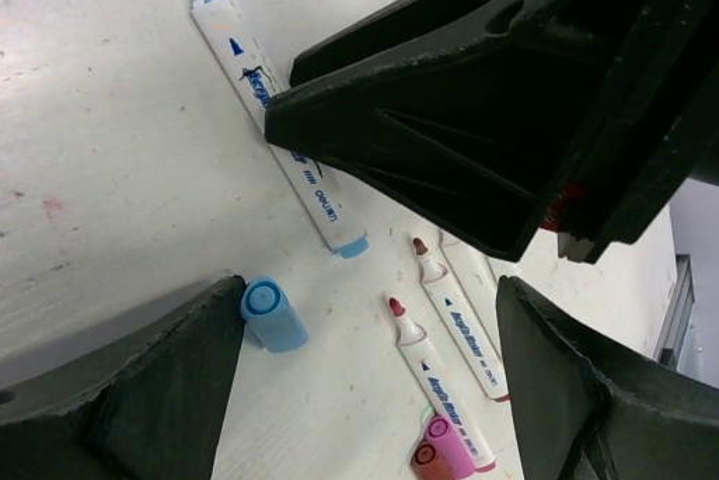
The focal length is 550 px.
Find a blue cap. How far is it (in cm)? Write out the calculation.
Position in the image: (268, 312)
Edges: (251, 329), (291, 304)
Size in pixels = √((291 − 251)² + (329 − 304)²) = 47 px
Physical size ≈ 1.3 cm
Depth = focal length × physical size ÷ size in pixels = 550 × 1.3 ÷ 47 = 15.2 cm
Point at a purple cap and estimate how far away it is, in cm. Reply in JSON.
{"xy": [439, 431], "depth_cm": 22.9}
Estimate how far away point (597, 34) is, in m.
0.10
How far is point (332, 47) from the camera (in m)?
0.16
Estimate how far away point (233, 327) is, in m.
0.13
